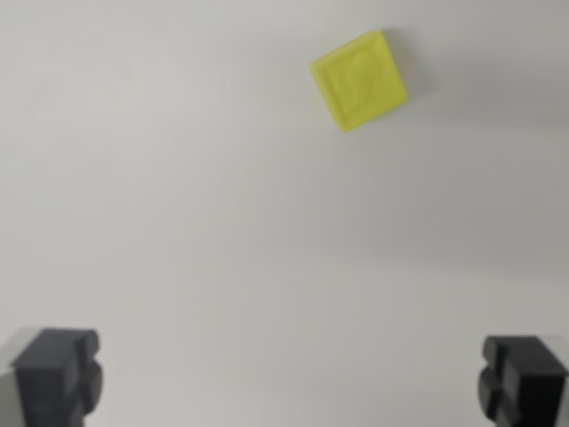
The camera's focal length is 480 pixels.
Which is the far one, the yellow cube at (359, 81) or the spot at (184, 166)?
The spot at (184, 166).
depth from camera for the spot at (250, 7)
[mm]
386 mm.
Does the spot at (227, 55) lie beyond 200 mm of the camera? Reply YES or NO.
YES.
